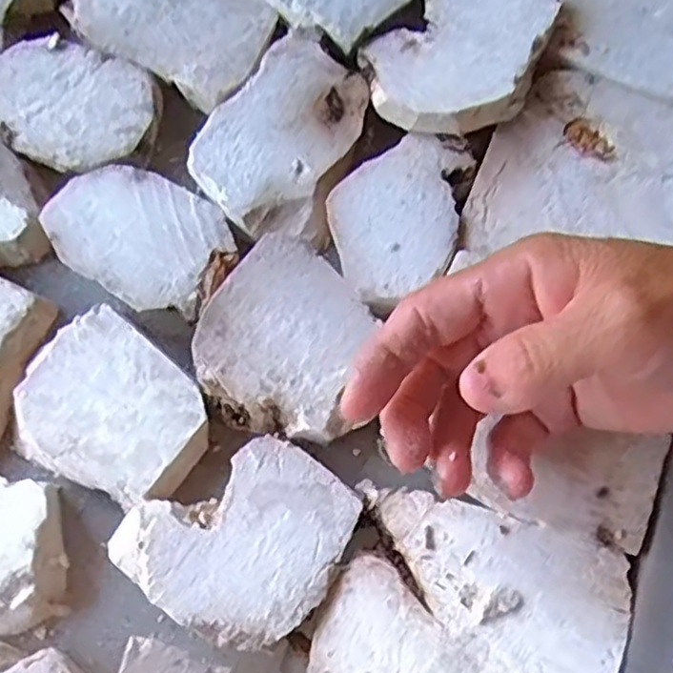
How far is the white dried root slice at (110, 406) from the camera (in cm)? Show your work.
Edge pixels: (35, 356), (183, 481)
True span ≈ 8.0 cm
Span in pixels = √((183 − 35)² + (481 − 356)²) = 194 px
Focal length ≈ 710 px
Distance from the camera = focal length × true span ÷ span in pixels = 710 × 8.0 ÷ 194 = 29.3 cm
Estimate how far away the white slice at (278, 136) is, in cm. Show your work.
Edge pixels: (332, 58), (228, 218)
True span ≈ 8.7 cm
Span in pixels = √((332 − 228)² + (218 − 58)²) = 191 px
Distance from the camera = focal length × true span ÷ span in pixels = 710 × 8.7 ÷ 191 = 32.3 cm
